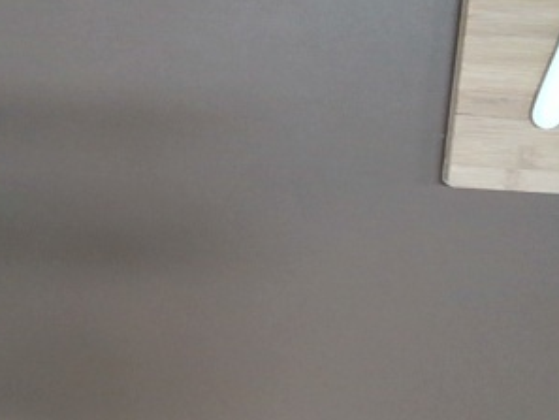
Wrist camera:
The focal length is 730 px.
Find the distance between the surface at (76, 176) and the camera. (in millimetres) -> 553
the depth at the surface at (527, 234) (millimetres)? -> 582
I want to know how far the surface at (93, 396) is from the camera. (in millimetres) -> 595
